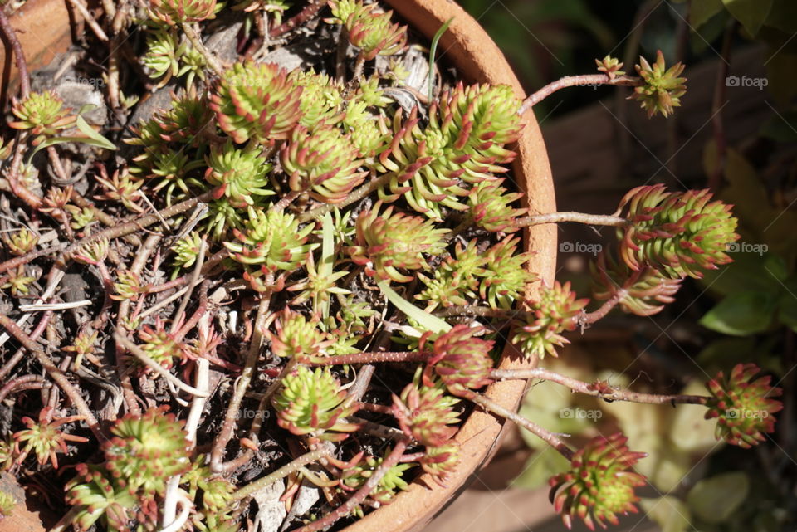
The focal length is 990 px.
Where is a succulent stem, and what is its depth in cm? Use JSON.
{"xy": [594, 388], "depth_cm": 29.7}
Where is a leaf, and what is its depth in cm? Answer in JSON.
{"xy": [413, 310], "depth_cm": 29.1}
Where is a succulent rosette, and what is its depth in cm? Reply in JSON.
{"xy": [675, 231], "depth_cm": 28.9}
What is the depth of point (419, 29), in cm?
33.8
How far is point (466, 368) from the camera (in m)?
0.272
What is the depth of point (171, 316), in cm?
30.8
